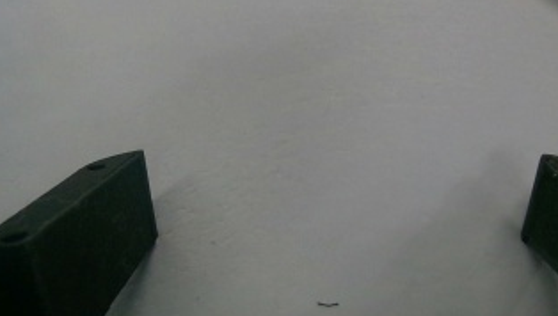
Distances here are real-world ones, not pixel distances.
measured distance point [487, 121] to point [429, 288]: 53 mm.
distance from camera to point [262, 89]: 117 mm.
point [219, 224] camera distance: 99 mm.
